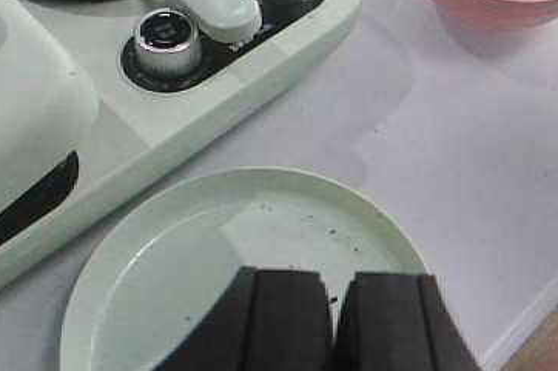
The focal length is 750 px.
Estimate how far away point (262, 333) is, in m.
0.10
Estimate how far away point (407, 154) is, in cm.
46.1
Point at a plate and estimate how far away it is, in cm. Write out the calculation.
Location: (164, 265)
Edge pixels: (62, 329), (374, 205)
Size in pixels = sqrt((374 - 62)**2 + (329 - 205)**2) = 336 px
Actual size ~ 17.0 cm
Depth = focal length * actual size / size in pixels = 750 * 17.0 / 336 = 37.9 cm
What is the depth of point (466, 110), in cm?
48.3
